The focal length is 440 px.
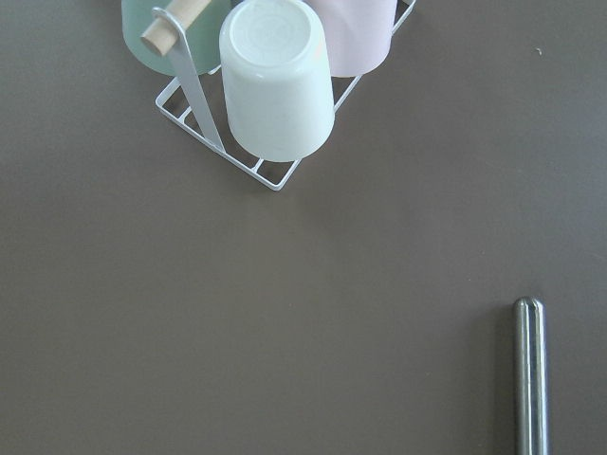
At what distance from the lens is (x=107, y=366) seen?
1.165 feet

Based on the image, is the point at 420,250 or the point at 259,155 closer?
the point at 259,155

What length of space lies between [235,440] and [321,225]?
188mm

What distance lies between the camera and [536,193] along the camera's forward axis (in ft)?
1.30

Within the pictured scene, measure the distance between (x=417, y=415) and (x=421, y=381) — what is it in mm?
27

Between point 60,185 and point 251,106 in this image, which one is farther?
point 60,185

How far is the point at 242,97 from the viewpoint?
25.2 centimetres

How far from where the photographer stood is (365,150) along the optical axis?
0.40 meters

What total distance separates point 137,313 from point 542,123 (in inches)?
15.67

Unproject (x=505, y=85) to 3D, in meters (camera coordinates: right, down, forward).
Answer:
(0.189, -0.136, 0.415)

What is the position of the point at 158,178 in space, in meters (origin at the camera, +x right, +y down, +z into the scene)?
(-0.127, -0.045, 0.385)

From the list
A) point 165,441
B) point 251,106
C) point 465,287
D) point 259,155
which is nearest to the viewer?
point 251,106

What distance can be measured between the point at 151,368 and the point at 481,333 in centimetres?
27.5

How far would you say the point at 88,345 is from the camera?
0.36 meters

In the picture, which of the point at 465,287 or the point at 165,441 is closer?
the point at 165,441

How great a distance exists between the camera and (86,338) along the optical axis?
0.36 metres

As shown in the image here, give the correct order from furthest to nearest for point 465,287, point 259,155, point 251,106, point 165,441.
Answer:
point 465,287 → point 165,441 → point 259,155 → point 251,106

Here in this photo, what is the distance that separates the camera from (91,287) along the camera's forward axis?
1.200 feet

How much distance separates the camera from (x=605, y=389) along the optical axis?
36.9 centimetres

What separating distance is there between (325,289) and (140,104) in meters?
0.23

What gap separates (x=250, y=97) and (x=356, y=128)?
17.2 cm

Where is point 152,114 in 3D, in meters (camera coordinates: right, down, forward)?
(-0.136, -0.104, 0.395)

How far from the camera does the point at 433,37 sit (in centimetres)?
42.1
